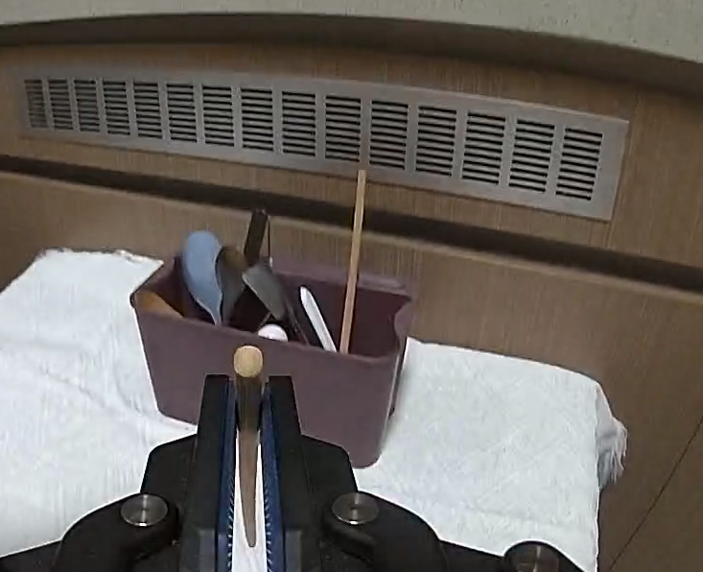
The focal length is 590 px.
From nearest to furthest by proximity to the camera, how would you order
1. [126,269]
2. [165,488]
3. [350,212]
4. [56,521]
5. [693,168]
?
[165,488], [56,521], [693,168], [350,212], [126,269]

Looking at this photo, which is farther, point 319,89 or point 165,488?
point 319,89

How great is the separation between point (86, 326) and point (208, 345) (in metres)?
0.209

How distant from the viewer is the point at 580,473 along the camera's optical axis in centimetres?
40.7

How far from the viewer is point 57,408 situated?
433 millimetres

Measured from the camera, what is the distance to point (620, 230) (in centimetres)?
43.4

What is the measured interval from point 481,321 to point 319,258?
0.156m

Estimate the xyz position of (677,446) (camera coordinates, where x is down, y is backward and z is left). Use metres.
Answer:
(0.162, -0.511, -0.330)

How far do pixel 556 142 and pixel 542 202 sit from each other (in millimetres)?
50

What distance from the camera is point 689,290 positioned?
17.64 inches

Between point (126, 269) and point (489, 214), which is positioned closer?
point (489, 214)

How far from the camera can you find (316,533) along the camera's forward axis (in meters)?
0.083

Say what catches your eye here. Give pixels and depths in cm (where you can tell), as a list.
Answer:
- grey kitchen counter [442,0]: 36.6 cm
- white towel [20,413]: 42.3 cm
- purple bin [356,403]: 37.9 cm
- held chopstick [247,451]

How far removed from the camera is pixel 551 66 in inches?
15.39

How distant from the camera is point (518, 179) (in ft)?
1.447

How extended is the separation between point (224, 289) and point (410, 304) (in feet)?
0.438

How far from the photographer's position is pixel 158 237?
583mm

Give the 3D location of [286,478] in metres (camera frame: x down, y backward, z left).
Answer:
(0.032, -0.094, 0.010)
